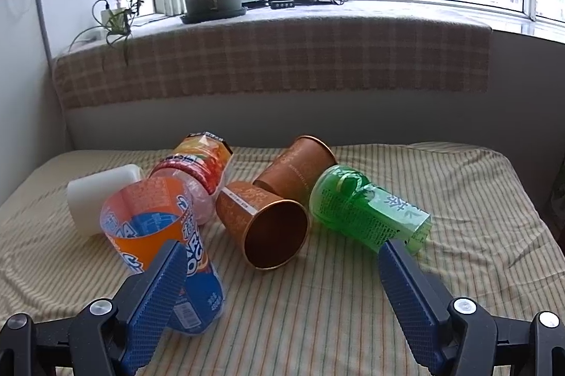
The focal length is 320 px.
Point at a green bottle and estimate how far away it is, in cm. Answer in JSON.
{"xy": [344, 201], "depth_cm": 29.8}
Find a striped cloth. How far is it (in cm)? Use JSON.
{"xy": [304, 375], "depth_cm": 19.9}
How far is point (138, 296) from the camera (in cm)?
7.7
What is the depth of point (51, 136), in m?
0.618
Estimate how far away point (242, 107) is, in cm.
59.5
